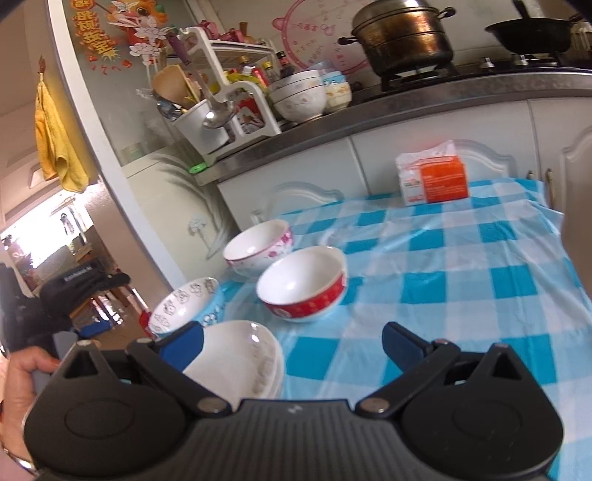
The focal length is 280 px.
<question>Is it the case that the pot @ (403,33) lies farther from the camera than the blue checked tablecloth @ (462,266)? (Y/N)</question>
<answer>Y</answer>
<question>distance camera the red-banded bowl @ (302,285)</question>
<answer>365 mm</answer>
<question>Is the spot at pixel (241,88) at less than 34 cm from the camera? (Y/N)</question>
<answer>N</answer>
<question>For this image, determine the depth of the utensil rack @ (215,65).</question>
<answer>508 mm</answer>
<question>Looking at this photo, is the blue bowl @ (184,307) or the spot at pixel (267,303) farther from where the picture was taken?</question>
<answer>the blue bowl @ (184,307)</answer>
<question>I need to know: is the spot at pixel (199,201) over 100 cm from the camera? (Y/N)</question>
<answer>N</answer>
